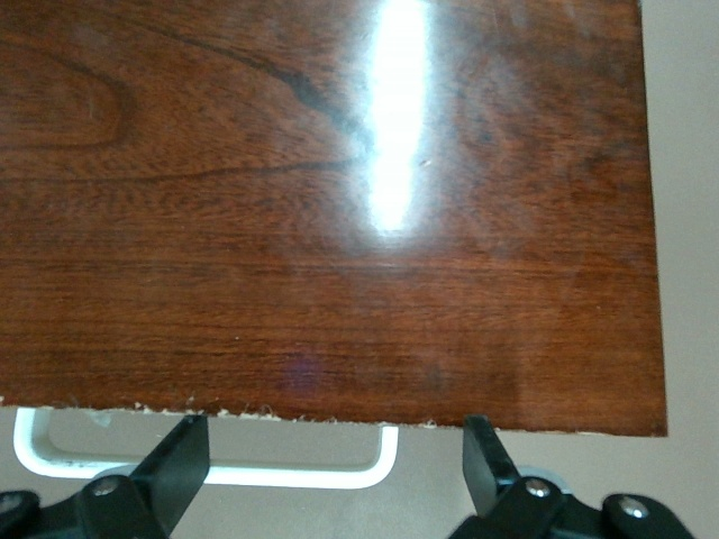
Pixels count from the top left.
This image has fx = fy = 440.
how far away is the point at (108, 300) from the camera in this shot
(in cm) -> Maybe 14.5 centimeters.
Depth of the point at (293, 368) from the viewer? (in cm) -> Its depth is about 14.7 centimeters.
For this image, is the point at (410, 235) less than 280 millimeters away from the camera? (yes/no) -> yes
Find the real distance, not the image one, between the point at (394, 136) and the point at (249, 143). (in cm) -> It's about 5.4 centimeters.
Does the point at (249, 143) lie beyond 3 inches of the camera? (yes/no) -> yes
